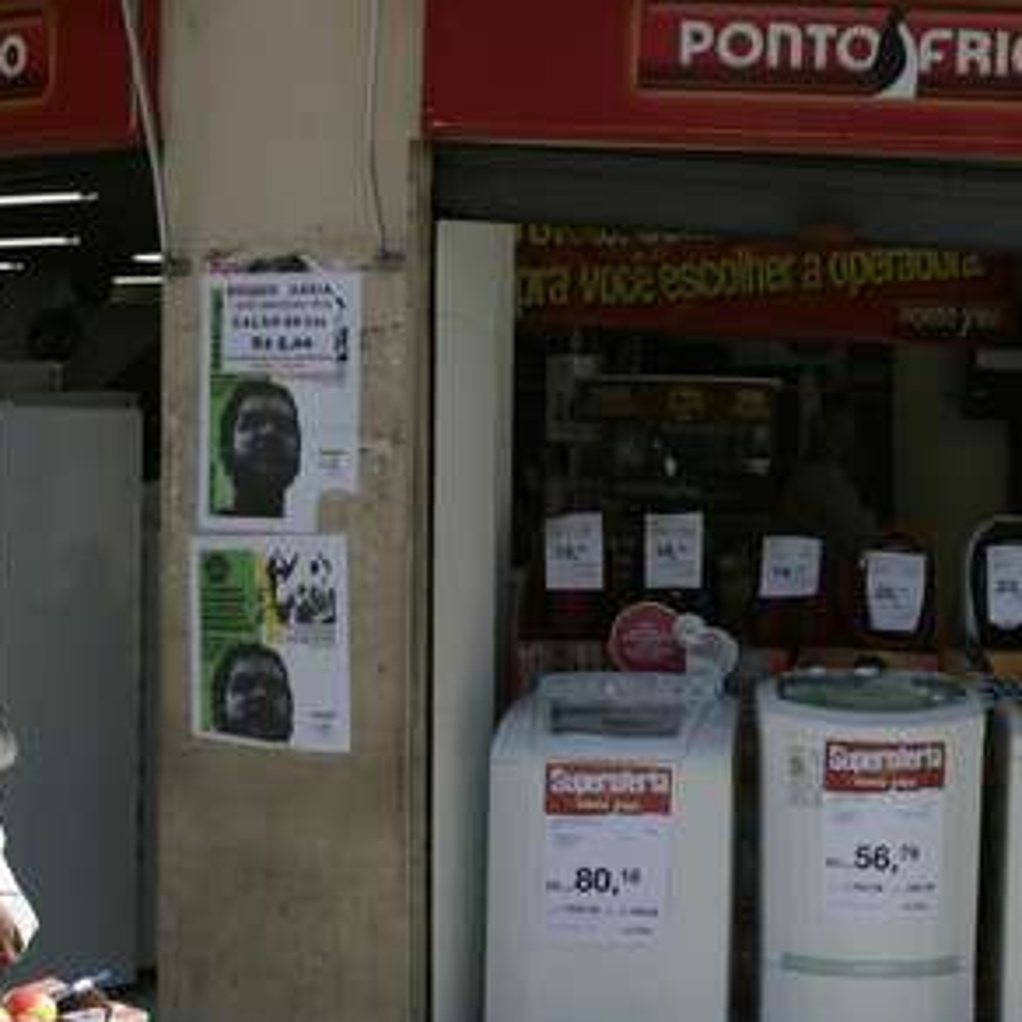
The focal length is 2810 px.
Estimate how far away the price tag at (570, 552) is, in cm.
909.4
